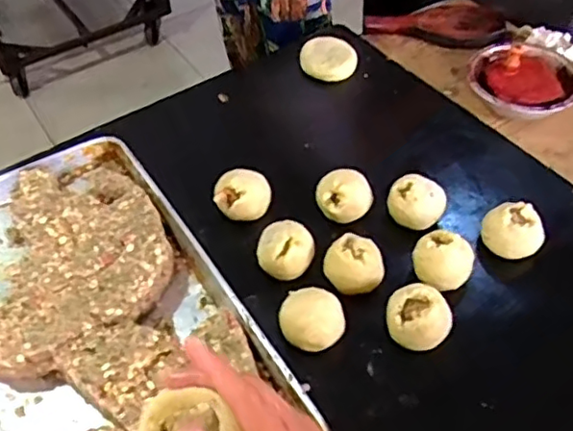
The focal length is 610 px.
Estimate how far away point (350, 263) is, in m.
0.767
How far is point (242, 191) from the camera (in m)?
0.849
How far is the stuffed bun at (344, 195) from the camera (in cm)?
85.8
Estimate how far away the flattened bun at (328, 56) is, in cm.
111.0
